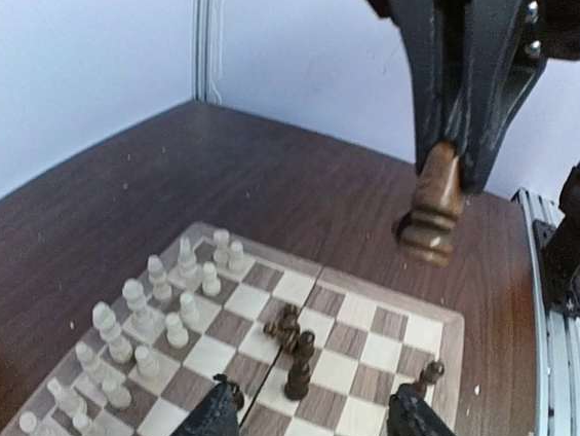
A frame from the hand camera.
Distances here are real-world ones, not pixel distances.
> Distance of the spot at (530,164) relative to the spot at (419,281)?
About 394 mm, straight-line.
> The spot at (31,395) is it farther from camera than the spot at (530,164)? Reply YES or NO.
NO.
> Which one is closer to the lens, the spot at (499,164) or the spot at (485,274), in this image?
Looks like the spot at (485,274).
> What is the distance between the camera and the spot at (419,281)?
Depth: 351 mm.
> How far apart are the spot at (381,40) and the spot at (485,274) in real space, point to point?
The distance is about 432 mm.
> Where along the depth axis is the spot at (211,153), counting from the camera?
The depth is 529 mm.
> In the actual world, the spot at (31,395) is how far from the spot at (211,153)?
It's about 416 mm.
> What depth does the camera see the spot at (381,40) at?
About 549 mm from the camera.
